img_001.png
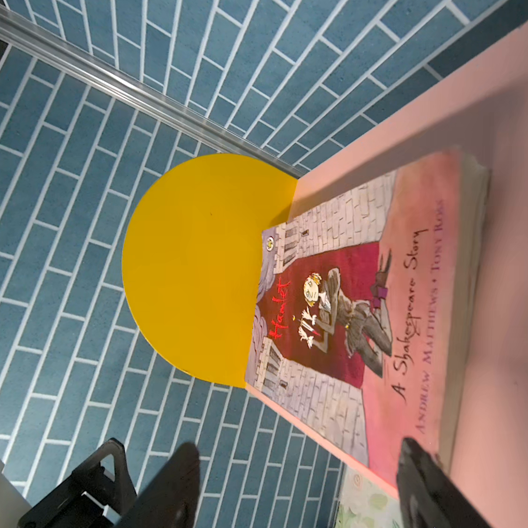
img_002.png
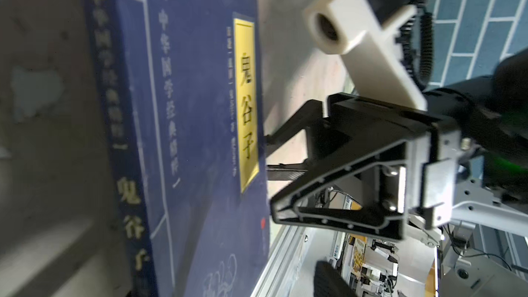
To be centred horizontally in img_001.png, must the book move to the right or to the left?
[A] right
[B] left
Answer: B
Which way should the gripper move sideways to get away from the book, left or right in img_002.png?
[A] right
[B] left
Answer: A
